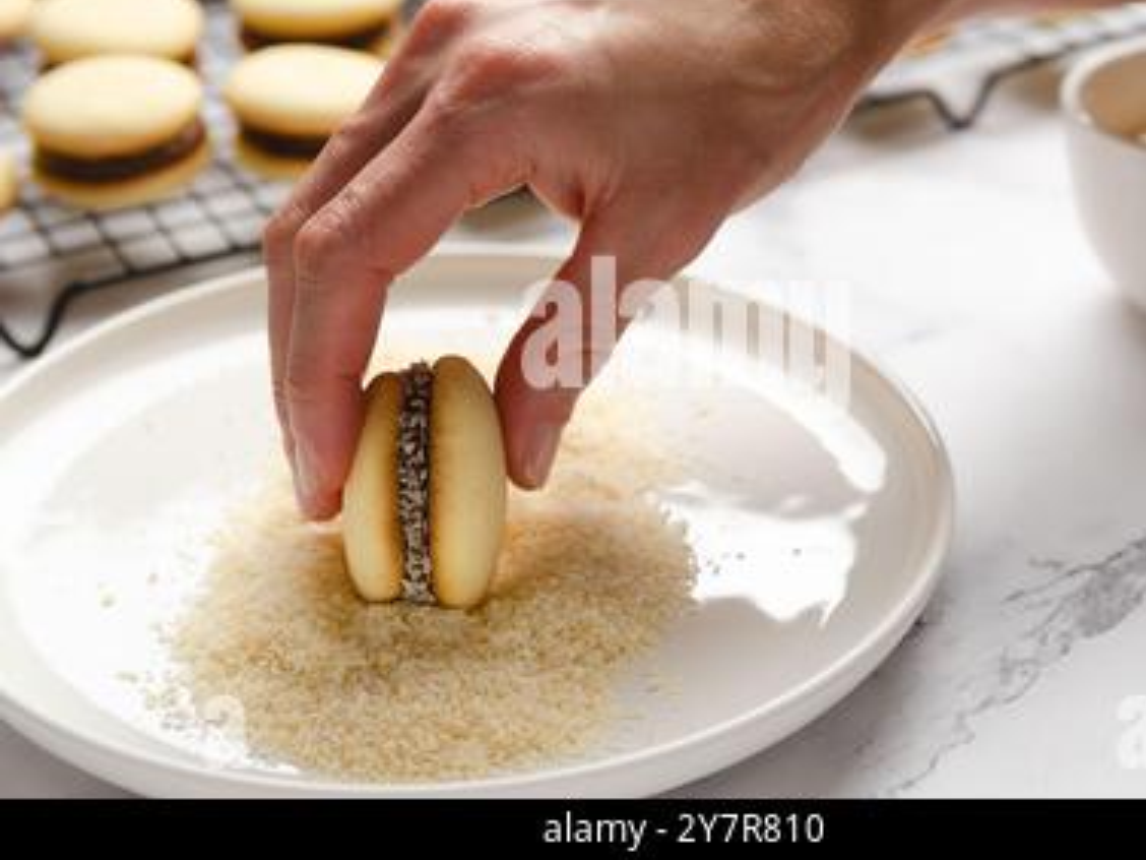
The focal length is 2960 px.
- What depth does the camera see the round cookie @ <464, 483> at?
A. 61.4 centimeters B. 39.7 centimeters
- A
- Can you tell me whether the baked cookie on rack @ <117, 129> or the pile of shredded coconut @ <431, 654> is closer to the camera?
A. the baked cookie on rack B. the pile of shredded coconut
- B
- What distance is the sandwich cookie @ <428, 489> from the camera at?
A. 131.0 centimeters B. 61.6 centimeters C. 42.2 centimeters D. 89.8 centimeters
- B
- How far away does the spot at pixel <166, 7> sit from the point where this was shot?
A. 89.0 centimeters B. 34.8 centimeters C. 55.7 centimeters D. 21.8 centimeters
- A
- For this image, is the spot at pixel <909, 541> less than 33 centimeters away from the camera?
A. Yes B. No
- B
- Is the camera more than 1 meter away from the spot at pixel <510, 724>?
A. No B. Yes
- A
